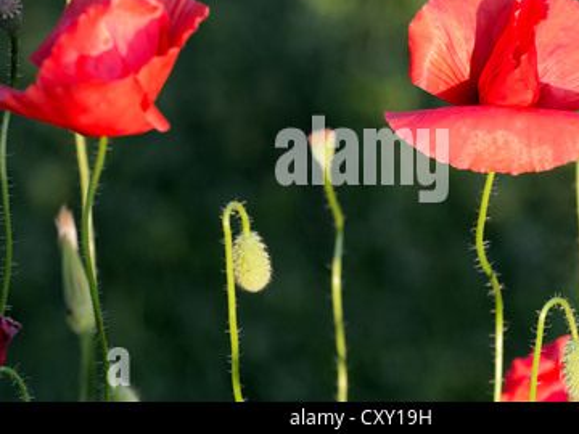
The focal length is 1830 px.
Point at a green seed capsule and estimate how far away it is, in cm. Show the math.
Pixel: (251, 262)
Edge pixels: (248, 233), (256, 291)
Apparent size = √((256 − 248)² + (291 − 233)²) = 59 px
Real size ≈ 1.9 cm
Depth = focal length × real size ÷ apparent size = 1830 × 1.9 ÷ 59 = 58.9 cm
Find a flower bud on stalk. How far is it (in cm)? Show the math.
Pixel: (74, 277)
Edge pixels: (63, 208), (84, 331)
Apparent size = √((84 − 63)² + (331 − 208)²) = 125 px
Real size ≈ 4.2 cm
Depth = focal length × real size ÷ apparent size = 1830 × 4.2 ÷ 125 = 61.5 cm
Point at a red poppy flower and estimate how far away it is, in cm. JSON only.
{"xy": [510, 77], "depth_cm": 56.7}
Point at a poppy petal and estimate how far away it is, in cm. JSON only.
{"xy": [504, 137], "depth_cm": 55.0}
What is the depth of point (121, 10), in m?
0.546
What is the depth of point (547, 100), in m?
0.592
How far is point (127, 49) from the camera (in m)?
0.556
